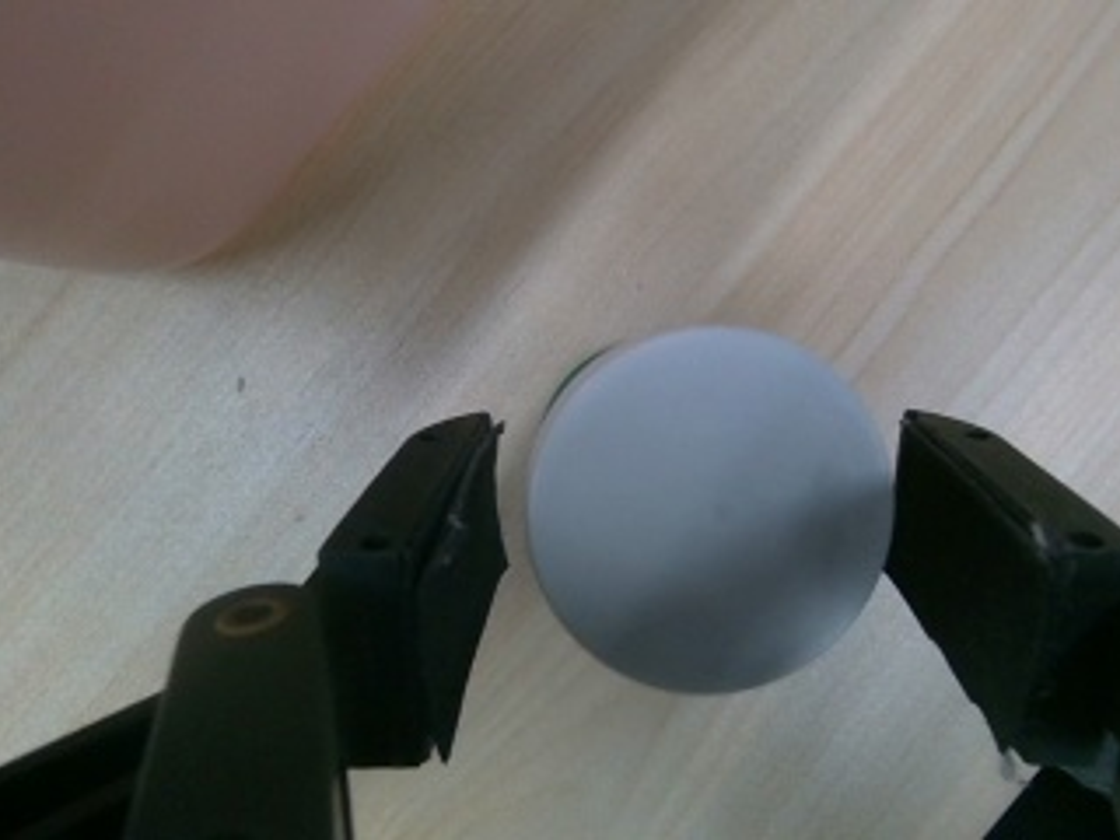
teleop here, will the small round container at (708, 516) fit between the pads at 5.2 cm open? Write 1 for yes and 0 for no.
1
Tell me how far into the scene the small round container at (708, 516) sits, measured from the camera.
8.0 cm
